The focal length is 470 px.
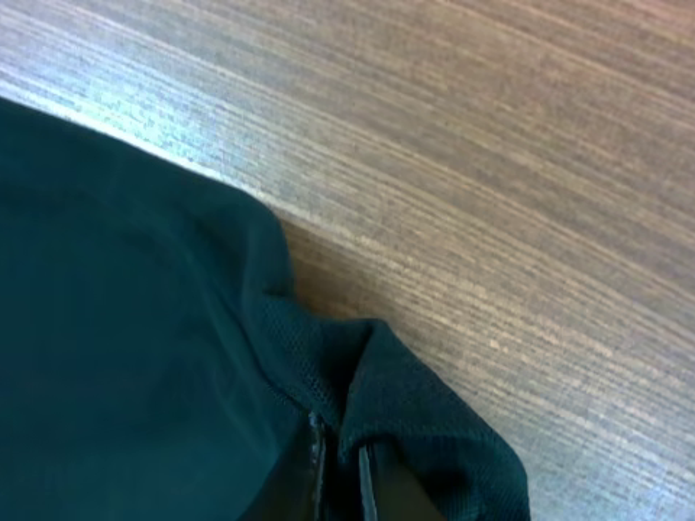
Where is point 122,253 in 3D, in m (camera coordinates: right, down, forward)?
(-0.090, -0.003, 0.187)

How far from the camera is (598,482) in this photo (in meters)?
0.160

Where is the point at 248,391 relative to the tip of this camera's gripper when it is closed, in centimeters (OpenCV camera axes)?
(-3.6, 1.2, 7.4)

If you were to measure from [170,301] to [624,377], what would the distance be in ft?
0.557

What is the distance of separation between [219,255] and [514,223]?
0.368 ft

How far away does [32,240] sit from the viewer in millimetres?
192

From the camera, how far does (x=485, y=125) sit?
0.182m

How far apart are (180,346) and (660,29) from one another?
0.224m

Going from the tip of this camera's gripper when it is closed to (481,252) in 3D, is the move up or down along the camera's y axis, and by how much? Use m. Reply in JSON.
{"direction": "up", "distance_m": 0.037}

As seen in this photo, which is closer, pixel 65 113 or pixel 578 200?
pixel 578 200

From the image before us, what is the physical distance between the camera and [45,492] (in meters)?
0.177

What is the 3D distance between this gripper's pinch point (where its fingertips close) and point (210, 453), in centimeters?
9.9

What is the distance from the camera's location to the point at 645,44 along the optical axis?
181 millimetres

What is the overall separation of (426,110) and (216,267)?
0.102 metres

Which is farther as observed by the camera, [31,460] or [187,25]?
[187,25]

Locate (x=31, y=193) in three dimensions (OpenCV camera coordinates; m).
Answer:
(-0.131, -0.028, 0.193)

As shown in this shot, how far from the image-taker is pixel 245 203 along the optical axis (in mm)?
184

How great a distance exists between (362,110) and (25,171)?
0.142 metres

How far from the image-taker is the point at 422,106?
0.607 ft

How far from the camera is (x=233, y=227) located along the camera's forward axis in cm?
18.1

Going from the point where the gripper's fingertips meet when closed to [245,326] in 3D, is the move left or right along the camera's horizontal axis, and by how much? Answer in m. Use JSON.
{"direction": "left", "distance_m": 0.037}

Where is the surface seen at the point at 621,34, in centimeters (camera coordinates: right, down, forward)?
(10.8, -8.9, 18.2)

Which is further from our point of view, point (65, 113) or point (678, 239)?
point (65, 113)

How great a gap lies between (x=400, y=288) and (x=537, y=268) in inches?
2.01

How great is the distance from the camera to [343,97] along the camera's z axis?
0.188m
